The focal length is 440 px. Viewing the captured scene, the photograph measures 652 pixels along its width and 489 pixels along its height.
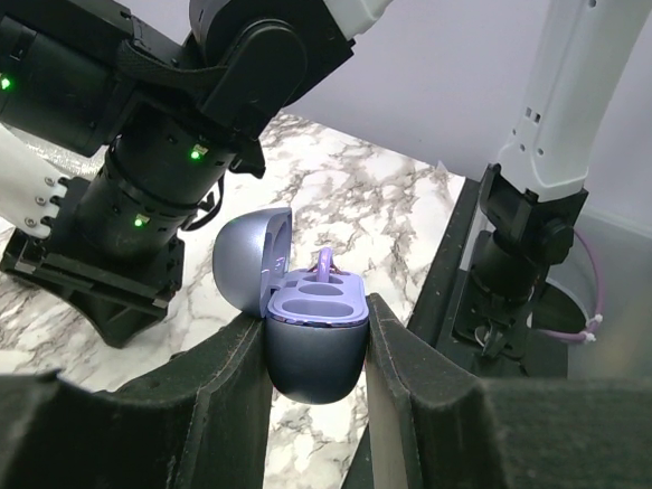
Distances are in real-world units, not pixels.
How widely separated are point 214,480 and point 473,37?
69.1 centimetres

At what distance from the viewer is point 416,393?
0.222 feet

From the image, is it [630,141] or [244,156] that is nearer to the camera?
[244,156]

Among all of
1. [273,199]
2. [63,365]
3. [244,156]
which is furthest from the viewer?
[273,199]

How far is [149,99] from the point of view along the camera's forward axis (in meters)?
0.22

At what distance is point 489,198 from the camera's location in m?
0.42

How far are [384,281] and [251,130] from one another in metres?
0.28

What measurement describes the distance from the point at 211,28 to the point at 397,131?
0.59 metres

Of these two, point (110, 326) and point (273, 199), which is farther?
point (273, 199)

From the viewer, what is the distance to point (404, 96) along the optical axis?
71.2 cm

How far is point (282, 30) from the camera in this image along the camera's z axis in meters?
0.20

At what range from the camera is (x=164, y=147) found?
0.23 metres

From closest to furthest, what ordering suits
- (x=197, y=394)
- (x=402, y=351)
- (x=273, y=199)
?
(x=197, y=394) < (x=402, y=351) < (x=273, y=199)

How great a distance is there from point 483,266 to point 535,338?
8.8 centimetres

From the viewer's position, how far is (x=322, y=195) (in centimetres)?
57.7

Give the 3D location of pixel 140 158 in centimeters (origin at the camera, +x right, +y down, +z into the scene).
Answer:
(-9.9, -4.6, 23.7)

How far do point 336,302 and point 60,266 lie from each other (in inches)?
8.36

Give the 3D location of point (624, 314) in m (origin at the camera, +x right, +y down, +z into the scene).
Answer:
(0.346, 0.082, 0.491)

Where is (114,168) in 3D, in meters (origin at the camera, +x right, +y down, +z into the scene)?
(-0.116, -0.042, 0.243)

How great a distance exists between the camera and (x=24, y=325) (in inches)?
13.95

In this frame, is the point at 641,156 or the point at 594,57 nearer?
the point at 594,57

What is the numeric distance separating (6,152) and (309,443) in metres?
0.27

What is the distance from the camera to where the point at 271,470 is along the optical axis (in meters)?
0.30
